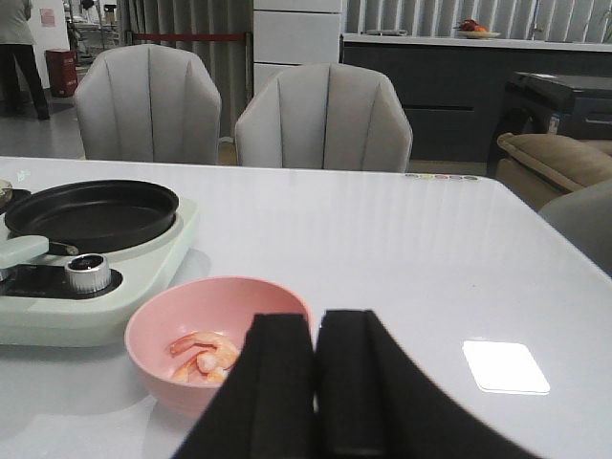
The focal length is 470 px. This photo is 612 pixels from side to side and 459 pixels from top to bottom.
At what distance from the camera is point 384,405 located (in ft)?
0.254

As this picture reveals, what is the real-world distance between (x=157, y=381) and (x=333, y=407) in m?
0.242

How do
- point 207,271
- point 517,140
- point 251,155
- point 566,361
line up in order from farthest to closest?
point 517,140, point 251,155, point 207,271, point 566,361

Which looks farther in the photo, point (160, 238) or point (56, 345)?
point (160, 238)

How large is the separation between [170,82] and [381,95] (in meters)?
0.844

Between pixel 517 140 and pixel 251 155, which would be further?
pixel 517 140

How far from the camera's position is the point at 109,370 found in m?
0.380

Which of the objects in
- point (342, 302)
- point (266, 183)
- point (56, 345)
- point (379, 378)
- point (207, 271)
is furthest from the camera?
point (266, 183)

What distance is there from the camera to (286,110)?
1344 millimetres

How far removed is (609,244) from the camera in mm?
669

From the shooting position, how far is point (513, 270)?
56.6cm

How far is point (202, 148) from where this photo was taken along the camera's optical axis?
174.0cm

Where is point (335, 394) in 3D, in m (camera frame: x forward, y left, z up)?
(0.083, -0.006, -0.031)

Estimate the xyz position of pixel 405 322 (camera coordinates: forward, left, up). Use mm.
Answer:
(457, -99, -101)

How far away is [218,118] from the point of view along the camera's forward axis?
1.696 m

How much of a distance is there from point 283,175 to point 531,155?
1.009 meters

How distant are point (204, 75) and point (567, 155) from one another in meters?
1.232

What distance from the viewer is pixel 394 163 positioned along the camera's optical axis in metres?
1.251

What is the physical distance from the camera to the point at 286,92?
4.403 ft

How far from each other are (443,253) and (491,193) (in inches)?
11.05

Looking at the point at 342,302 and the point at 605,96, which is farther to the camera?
the point at 605,96

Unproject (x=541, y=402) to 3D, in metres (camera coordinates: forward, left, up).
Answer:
(0.368, -0.184, -0.142)

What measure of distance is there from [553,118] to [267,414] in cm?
196.9
